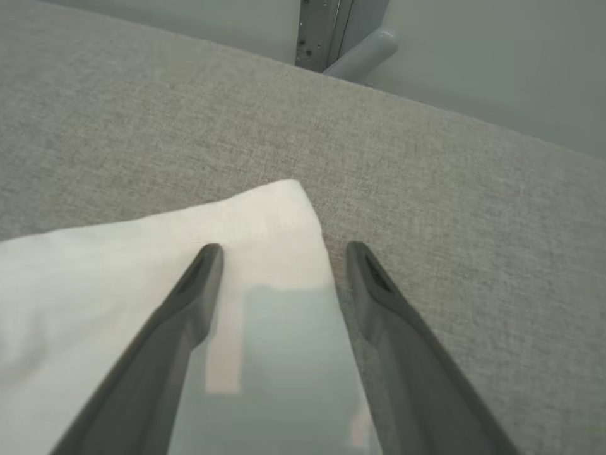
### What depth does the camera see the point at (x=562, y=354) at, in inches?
~4.1 inches.

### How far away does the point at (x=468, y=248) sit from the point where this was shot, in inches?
~4.7 inches.

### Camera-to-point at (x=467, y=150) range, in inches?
~5.6 inches.

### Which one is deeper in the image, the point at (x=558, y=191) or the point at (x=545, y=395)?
The point at (x=558, y=191).

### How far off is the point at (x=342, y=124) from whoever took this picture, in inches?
~5.4 inches.

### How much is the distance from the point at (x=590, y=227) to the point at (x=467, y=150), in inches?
~2.2 inches.

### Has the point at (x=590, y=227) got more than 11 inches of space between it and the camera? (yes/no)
No.

